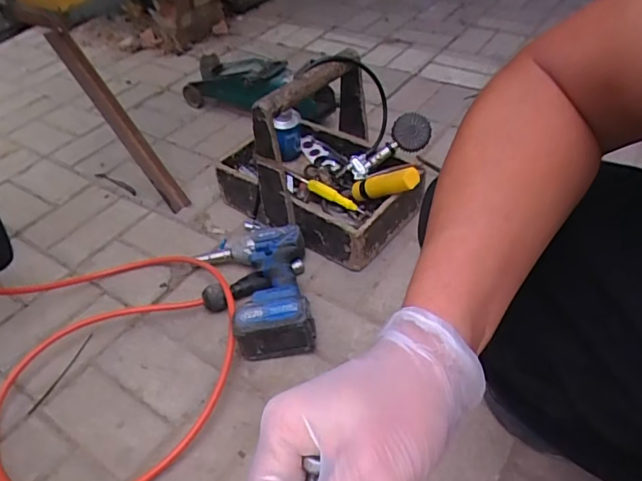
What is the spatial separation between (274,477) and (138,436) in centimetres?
55.3

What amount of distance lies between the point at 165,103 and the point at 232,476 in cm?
97.4

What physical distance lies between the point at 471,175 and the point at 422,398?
13.9 cm

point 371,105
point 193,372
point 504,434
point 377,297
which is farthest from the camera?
point 371,105

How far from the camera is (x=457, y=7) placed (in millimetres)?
1664

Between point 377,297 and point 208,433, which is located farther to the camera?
point 377,297

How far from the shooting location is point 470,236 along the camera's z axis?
266mm

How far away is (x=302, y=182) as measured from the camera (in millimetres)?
907

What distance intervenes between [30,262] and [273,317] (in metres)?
0.527

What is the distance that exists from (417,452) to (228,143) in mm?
1042

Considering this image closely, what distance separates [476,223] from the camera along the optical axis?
0.271m

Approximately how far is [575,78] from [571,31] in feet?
0.118

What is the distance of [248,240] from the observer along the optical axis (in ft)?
2.721

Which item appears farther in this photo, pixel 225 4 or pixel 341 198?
pixel 225 4

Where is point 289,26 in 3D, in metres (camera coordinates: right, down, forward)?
(-0.083, -0.563, 1.300)

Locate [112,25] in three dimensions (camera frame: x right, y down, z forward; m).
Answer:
(-0.680, -0.700, 1.607)

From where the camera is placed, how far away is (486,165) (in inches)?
11.30

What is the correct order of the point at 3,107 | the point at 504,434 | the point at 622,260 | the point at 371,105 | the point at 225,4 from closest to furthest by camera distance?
the point at 622,260, the point at 504,434, the point at 371,105, the point at 3,107, the point at 225,4

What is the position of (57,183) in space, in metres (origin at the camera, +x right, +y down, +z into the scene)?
(-0.573, -0.124, 1.074)

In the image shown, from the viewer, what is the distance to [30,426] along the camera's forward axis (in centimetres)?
68.6

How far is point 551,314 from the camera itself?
37.8 centimetres

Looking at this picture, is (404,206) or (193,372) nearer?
(193,372)

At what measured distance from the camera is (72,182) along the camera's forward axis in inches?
42.47
